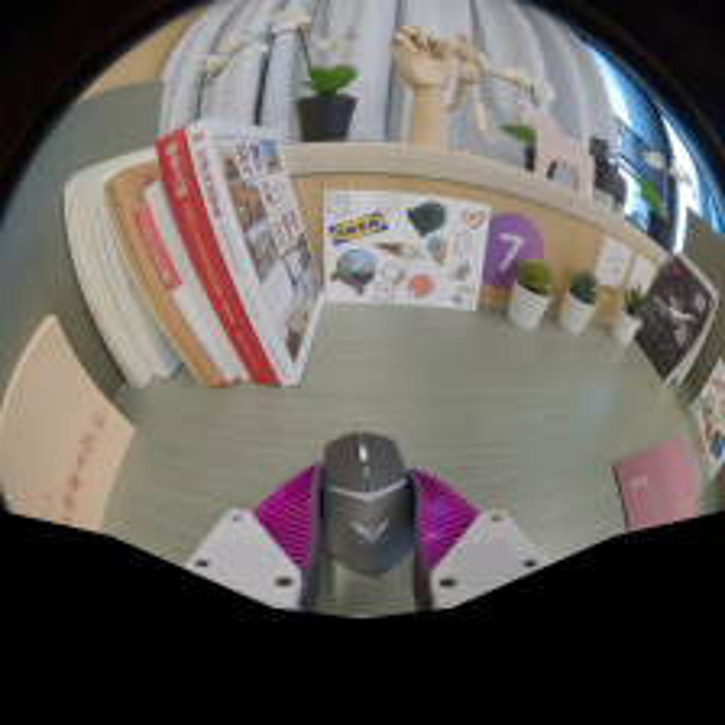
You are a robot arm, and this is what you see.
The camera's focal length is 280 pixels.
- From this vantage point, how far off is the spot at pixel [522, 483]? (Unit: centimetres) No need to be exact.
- Roughly 19 centimetres
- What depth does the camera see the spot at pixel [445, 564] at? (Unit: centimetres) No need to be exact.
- Roughly 7 centimetres
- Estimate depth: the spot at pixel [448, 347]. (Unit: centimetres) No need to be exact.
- Roughly 32 centimetres
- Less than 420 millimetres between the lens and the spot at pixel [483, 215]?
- Yes
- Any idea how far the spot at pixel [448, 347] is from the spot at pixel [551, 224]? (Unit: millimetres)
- Roughly 250 millimetres
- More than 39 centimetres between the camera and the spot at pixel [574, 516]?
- No
